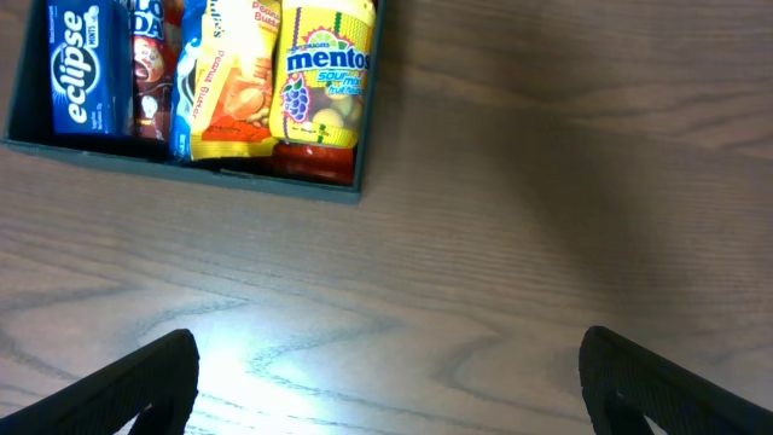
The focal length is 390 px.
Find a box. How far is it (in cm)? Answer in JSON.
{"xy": [22, 138], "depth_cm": 21.7}
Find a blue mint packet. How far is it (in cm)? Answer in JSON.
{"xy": [89, 38], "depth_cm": 22.0}
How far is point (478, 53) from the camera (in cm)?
31.9
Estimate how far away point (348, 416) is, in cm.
29.2
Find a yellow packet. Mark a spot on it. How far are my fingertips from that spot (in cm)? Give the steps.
Where the fingertips would meet: at (381, 359), depth: about 9.5 cm
Yellow packet: at (326, 38), depth: about 21.5 cm
Ahead = object depth - fingertip depth = 21.5 - 9.5 = 12.0 cm
Right of the fingertips: about -3.1 cm
Down from the fingertips: about -13.3 cm
Straight-line distance = sqrt(ahead^2 + right^2 + down^2) = sqrt(12.0^2 + (-3.1)^2 + (-13.3)^2) = 18.2 cm
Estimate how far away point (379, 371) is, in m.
0.296
